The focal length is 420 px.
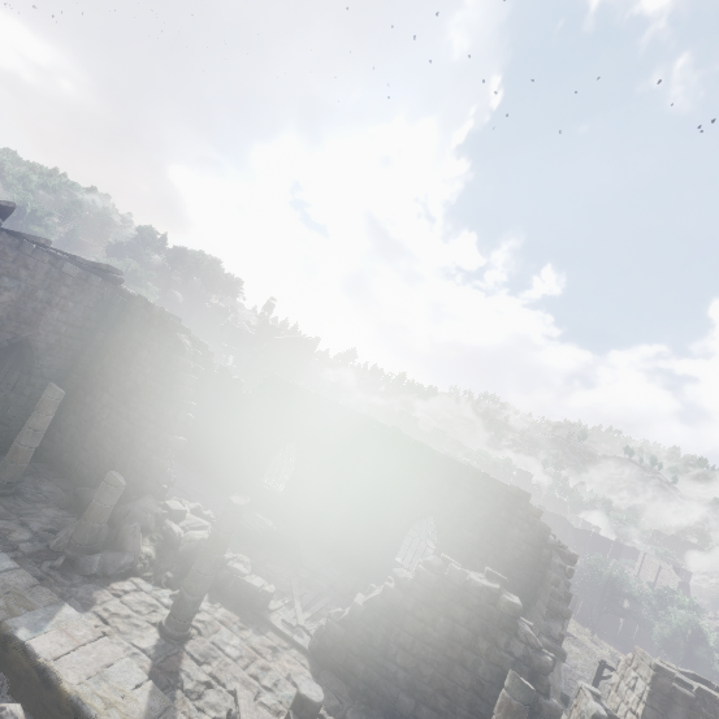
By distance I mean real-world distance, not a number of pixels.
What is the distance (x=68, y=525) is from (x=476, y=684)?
1144 cm

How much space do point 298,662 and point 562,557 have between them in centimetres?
1328

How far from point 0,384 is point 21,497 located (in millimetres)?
4529

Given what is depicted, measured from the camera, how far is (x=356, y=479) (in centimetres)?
2124

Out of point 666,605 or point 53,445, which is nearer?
point 53,445

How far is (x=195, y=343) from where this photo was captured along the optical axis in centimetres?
1523

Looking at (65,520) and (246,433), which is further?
(246,433)

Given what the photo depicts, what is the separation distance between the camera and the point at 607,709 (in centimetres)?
1041

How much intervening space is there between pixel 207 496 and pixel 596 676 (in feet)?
66.9

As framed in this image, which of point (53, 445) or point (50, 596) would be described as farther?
point (53, 445)

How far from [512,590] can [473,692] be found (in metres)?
9.87

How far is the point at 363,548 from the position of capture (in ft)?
68.4

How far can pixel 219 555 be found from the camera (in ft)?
32.2

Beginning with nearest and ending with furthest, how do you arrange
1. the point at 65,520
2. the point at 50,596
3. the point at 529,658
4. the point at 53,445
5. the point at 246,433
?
the point at 50,596
the point at 529,658
the point at 65,520
the point at 53,445
the point at 246,433

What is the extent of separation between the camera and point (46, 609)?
312 inches

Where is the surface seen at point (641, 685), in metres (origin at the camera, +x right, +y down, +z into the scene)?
(10.98, 12.78, 16.71)

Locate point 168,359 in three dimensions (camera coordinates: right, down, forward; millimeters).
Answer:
(-6943, 31, 14820)

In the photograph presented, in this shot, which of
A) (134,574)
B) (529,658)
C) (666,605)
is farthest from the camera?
(666,605)

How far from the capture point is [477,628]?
10.7 metres

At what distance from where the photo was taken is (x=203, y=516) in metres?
14.7

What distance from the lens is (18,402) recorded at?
14.0m

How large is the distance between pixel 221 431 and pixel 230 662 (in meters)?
15.7

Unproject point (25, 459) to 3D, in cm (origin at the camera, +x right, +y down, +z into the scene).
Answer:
(-974, 294, 1176)
